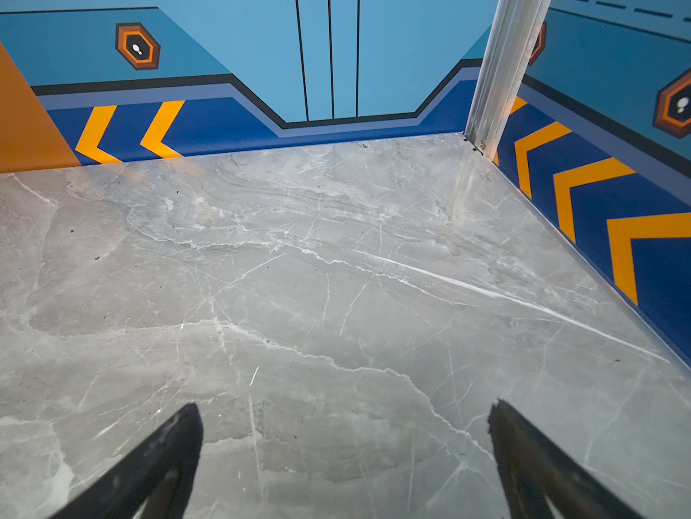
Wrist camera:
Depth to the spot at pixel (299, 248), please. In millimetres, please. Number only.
269
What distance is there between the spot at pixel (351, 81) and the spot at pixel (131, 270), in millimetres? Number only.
335
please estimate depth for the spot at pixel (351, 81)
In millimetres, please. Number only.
392
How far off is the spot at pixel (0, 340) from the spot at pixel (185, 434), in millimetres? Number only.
236
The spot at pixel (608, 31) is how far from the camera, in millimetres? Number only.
269
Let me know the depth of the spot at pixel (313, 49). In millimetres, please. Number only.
359
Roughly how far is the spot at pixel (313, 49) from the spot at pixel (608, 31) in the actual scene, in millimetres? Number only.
307
